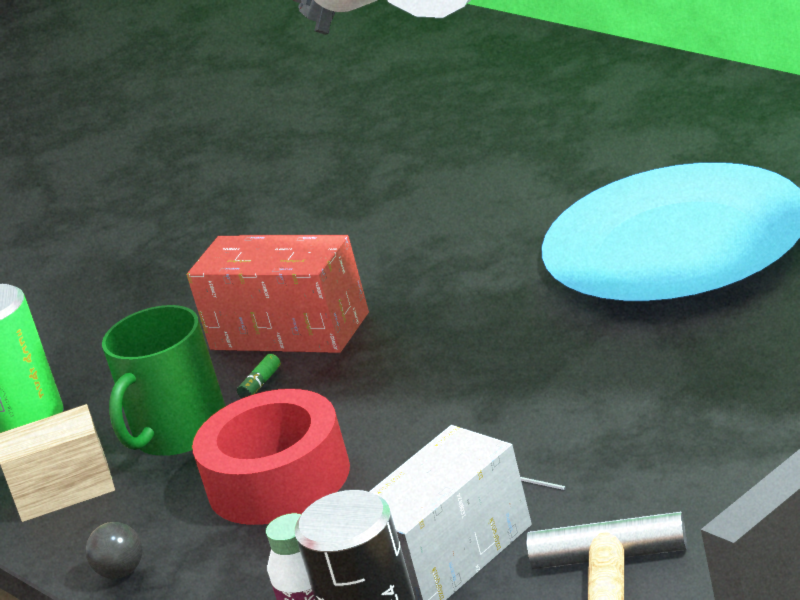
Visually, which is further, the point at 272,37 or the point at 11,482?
the point at 272,37

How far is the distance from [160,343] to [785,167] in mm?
585

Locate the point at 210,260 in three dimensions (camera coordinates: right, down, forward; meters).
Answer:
(-0.163, -0.034, 2.026)

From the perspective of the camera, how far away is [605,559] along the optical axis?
1625mm

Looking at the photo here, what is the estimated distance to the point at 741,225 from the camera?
2.02m

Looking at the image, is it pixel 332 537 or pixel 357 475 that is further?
pixel 357 475

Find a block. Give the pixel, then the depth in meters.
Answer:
(54,463), 1.868 meters

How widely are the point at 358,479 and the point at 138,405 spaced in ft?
0.66

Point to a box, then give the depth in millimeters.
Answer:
[278,293], 1988 millimeters

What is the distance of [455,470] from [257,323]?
0.39 m

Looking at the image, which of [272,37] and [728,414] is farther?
[272,37]

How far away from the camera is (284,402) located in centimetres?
185.6

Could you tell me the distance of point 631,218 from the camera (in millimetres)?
2077

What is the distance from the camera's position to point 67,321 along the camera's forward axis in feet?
7.08

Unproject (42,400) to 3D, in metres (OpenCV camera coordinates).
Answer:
(-0.302, 0.085, 1.982)

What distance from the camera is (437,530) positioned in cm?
164.6

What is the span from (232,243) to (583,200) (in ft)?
1.04

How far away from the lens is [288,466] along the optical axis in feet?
5.84

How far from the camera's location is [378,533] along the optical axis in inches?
61.09
